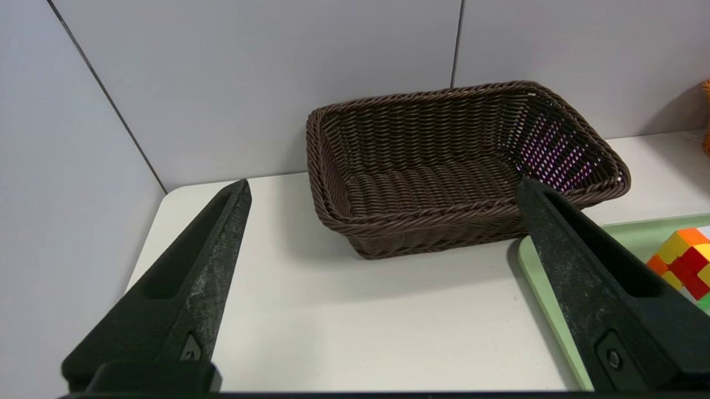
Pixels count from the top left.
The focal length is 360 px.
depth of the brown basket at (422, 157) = 19 inches
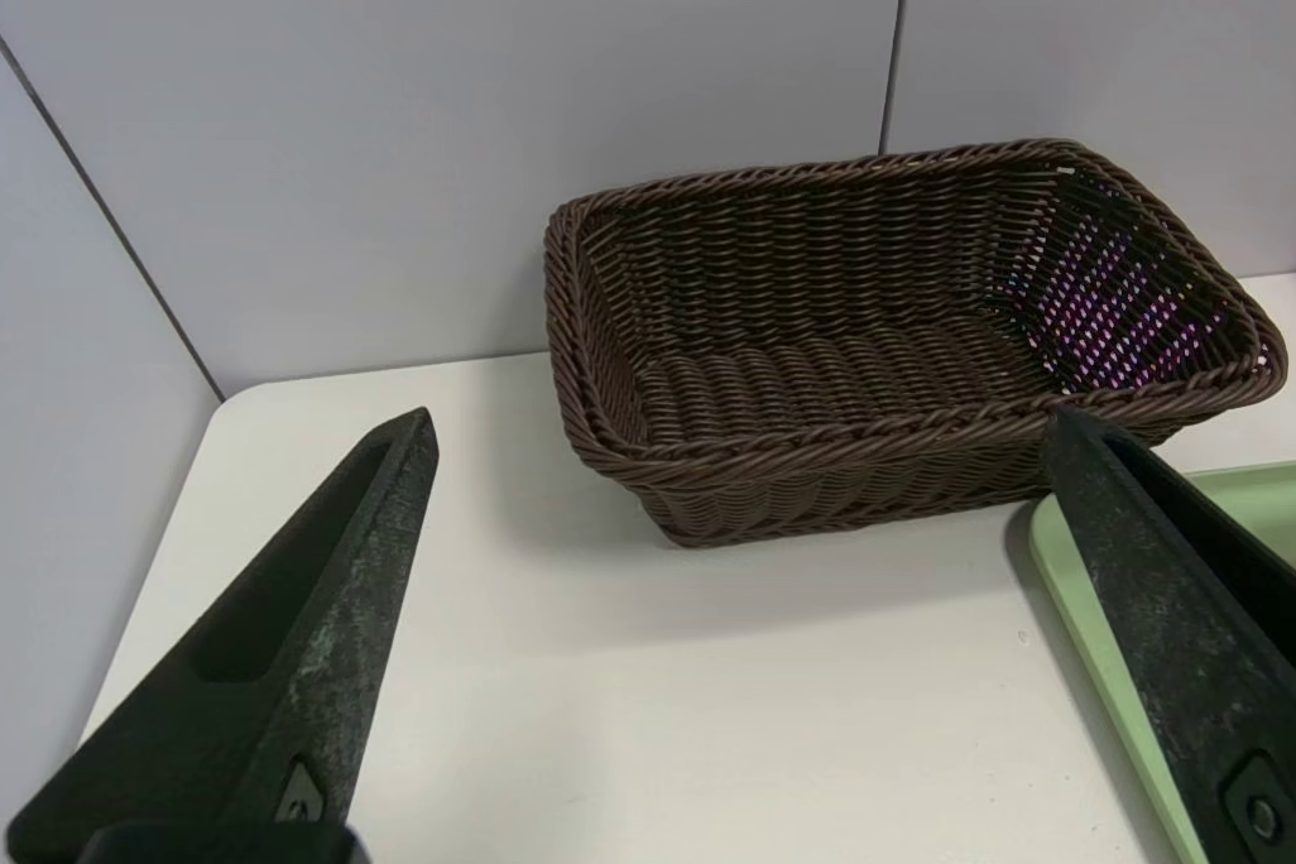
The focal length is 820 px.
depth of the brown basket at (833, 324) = 19 inches
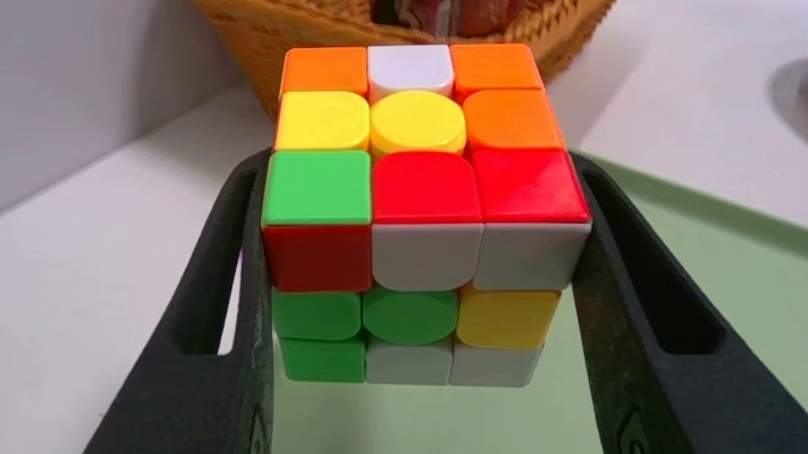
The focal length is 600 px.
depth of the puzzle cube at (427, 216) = 4 inches
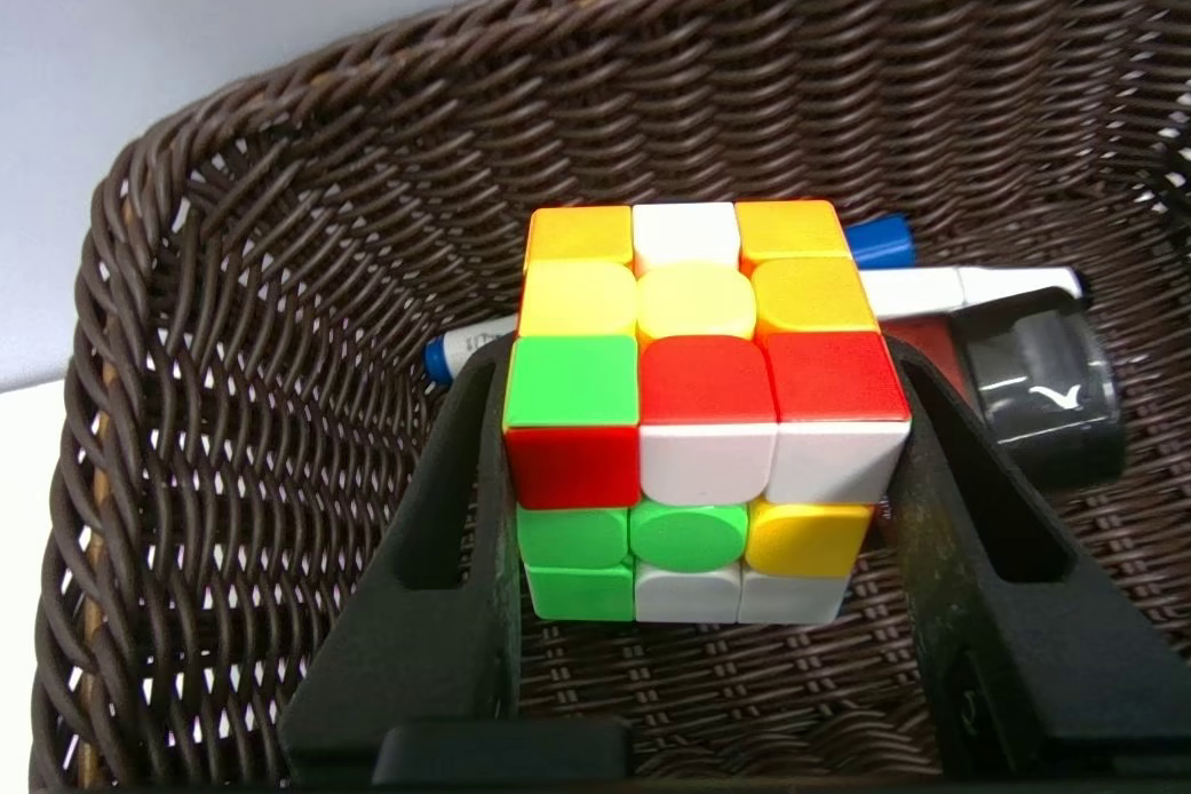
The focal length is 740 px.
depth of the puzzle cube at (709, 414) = 4 inches
